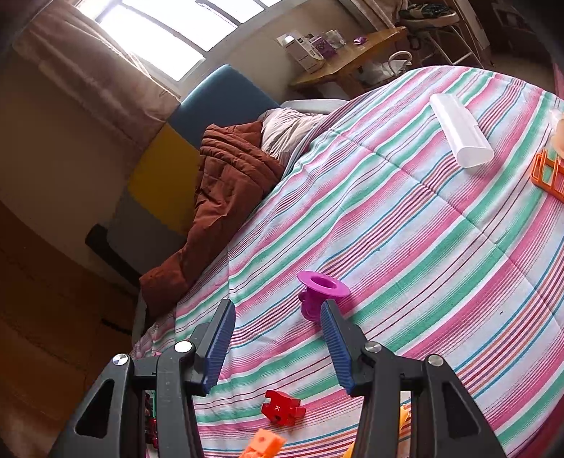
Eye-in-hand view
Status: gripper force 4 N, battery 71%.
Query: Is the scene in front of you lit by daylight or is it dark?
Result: Lit by daylight
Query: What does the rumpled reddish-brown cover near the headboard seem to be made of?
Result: It seems to be made of soft, quilted fabric.
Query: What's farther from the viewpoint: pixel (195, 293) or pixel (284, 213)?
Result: pixel (195, 293)
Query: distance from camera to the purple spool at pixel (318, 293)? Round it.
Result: ~20 cm
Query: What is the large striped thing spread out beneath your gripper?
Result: A bed with a striped sheet
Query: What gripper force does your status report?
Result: 4 N
